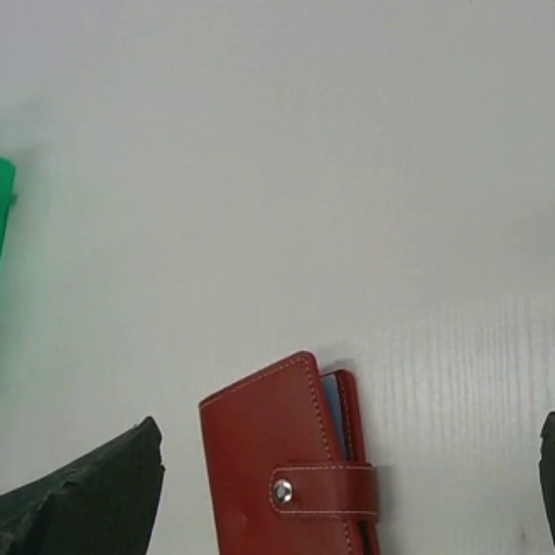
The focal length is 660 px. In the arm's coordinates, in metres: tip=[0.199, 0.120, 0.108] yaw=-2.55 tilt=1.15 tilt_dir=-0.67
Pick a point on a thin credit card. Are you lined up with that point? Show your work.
Thin credit card: at (328, 378)
Where the gripper would land if lowered straight down: (515, 455)
Error right in the picture ≈ -0.074 m
Error up in the picture ≈ 0.033 m
Picture right, in the arm's axes = (cos(yaw), sin(yaw)) = (cos(-2.55), sin(-2.55)) = (-0.830, -0.558)
Picture up, in the arm's axes = (-sin(yaw), cos(yaw)) = (0.558, -0.830)
Move = error right * picture right + error up * picture up = -0.074 * (-0.830, -0.558) + 0.033 * (0.558, -0.830) = (0.080, 0.014) m
New position = tip + move = (0.199, 0.120) + (0.080, 0.014) = (0.279, 0.134) m
Length of the move = sqrt(0.080^2 + 0.014^2) = 0.081 m
Lined up (within 0.02 m)? 0.081 >= 0.02, so no
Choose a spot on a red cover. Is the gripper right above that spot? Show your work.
Red cover: at (294, 505)
Where the gripper would land if lowered straight down: (515, 455)
Error right in the picture ≈ -0.082 m
Error up in the picture ≈ -0.016 m
Picture right, in the arm's axes = (cos(yaw), sin(yaw)) = (cos(-2.55), sin(-2.55)) = (-0.830, -0.558)
Picture up, in the arm's axes = (-sin(yaw), cos(yaw)) = (0.558, -0.830)
Move = error right * picture right + error up * picture up = -0.082 * (-0.830, -0.558) + (-0.016) * (0.558, -0.830) = (0.059, 0.059) m
New position = tip + move = (0.199, 0.120) + (0.059, 0.059) = (0.258, 0.179) m
Length of the move = sqrt(0.059^2 + 0.059^2) = 0.083 m
Lined up (within 0.02 m)? 0.083 >= 0.02, so no
